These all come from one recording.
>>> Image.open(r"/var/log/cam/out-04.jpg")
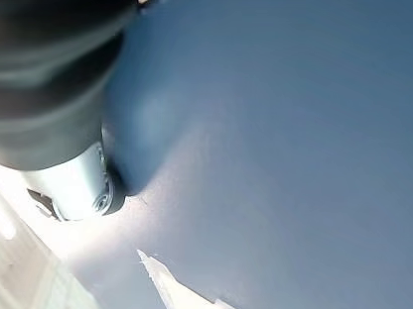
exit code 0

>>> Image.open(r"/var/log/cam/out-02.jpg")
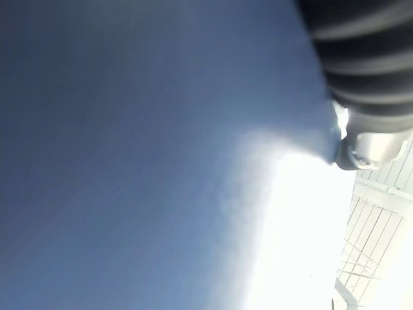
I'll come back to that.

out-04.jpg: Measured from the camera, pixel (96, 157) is 4.2 inches away.
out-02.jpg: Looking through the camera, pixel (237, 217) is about 4.5 inches away.
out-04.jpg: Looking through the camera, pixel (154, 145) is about 3.8 inches away.
